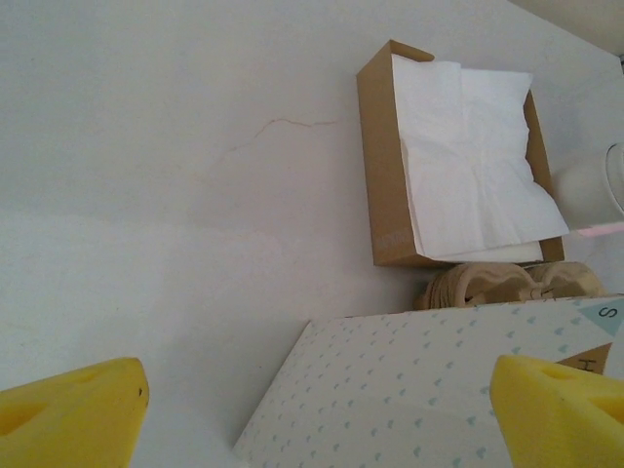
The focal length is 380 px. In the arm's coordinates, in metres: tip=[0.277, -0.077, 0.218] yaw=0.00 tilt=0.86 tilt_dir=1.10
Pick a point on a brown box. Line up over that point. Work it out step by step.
Brown box: pixel (388, 212)
Going straight down, the gripper lands at: (184, 358)
Offset right in the picture ≈ 0.158 m
Offset up in the picture ≈ 0.122 m
Picture right, in the arm's axes = (cos(yaw), sin(yaw)) = (cos(0.00), sin(0.00)) = (1.000, 0.000)
Picture up, in the arm's axes = (-sin(yaw), cos(yaw)) = (0.000, 1.000)
Move = offset right · picture right + offset up · picture up = 0.158 · (1.000, 0.000) + 0.122 · (0.000, 1.000) = (0.158, 0.122) m
New position = tip + move = (0.277, -0.077) + (0.158, 0.122) = (0.435, 0.045) m
Length of the move = √(0.158² + 0.122²) = 0.200 m
Lined up already (within 0.02 m)? 0.200 ≥ 0.02, so no
